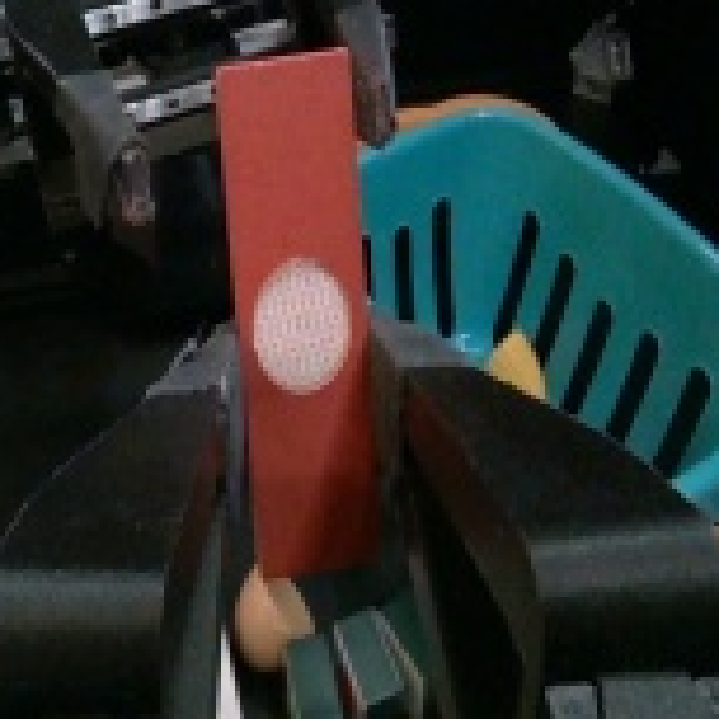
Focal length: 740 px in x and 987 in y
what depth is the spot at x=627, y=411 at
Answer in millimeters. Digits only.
461

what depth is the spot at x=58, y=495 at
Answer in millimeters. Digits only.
84

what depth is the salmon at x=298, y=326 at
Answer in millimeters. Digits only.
130

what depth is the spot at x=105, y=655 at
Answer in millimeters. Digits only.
70

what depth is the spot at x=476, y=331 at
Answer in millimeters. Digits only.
527

